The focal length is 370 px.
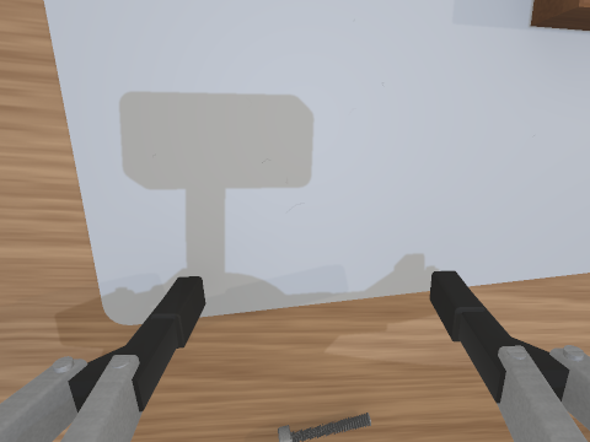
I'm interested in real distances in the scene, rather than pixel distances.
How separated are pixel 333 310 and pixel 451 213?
0.070m

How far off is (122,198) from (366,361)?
13.1cm

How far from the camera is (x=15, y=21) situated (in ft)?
0.440

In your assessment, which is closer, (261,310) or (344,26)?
(344,26)

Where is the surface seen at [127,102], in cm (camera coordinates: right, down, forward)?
(-6.2, -4.4, 14.2)

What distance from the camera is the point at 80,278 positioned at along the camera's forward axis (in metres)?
0.155

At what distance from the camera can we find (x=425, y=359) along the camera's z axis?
0.593 feet

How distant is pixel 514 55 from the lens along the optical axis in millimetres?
152

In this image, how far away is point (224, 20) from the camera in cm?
13.9

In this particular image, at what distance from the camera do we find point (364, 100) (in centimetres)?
15.0

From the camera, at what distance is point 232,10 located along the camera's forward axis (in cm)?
13.9

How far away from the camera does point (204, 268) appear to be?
0.159m

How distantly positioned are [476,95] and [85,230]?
0.556 ft

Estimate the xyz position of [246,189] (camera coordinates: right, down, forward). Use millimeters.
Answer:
(-20, -13, 154)

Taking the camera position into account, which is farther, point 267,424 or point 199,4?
point 267,424

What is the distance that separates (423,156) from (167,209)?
109mm
